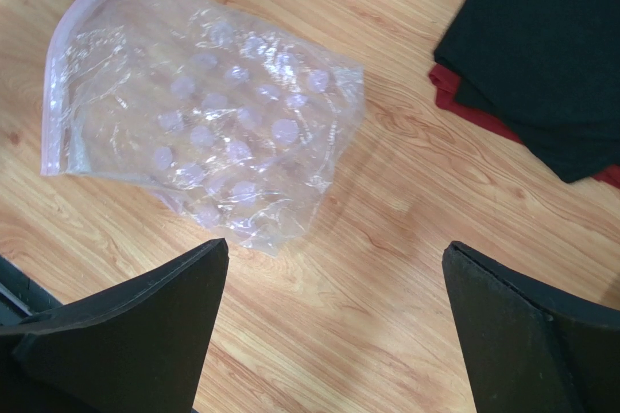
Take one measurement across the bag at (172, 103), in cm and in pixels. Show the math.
Actual size ≈ 33.9 cm
Edge pixels: (47, 59), (336, 162)
Size in the image = √((336 − 47)² + (162 − 59)²) = 307 px
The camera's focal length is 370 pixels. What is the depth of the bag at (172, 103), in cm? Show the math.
Distance = focal length × actual size ÷ size in the image = 370 × 33.9 ÷ 307 = 40.9 cm
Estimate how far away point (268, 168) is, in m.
0.386
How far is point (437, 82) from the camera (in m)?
0.360
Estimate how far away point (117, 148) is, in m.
0.405
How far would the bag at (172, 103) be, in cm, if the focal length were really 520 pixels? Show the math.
Distance = focal length × actual size ÷ size in the image = 520 × 33.9 ÷ 307 = 57.4 cm
